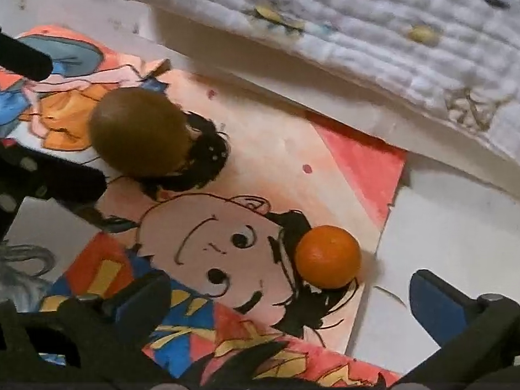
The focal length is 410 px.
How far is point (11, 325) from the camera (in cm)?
6.4
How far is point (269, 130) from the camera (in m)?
0.294
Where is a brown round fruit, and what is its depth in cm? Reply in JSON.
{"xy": [140, 135], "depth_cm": 22.4}
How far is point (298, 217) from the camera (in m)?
0.250
